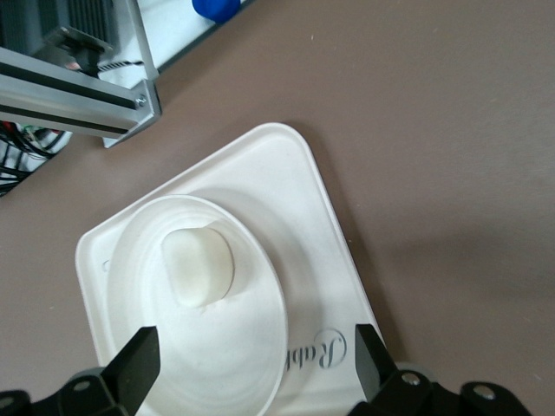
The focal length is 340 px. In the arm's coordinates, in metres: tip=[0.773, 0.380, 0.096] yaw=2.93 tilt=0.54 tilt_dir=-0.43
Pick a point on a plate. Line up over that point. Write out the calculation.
Plate: at (224, 347)
Where the gripper would land: (328, 289)
Offset right in the image ≈ -0.096 m
Offset up in the image ≈ -0.059 m
Image right, in the arm's axes = (cos(yaw), sin(yaw)) = (cos(2.93), sin(2.93)) = (-0.978, 0.210)
Image up, in the arm's axes = (-sin(yaw), cos(yaw)) = (-0.210, -0.978)
Move = offset right * image right + offset up * image up = -0.096 * (-0.978, 0.210) + (-0.059) * (-0.210, -0.978) = (0.106, 0.038) m
Target = tip + move = (0.773, 0.380) + (0.106, 0.038) = (0.879, 0.418) m
Length of the move = sqrt(0.106^2 + 0.038^2) = 0.113 m
Already lined up (within 0.02 m)? 0.113 >= 0.02, so no
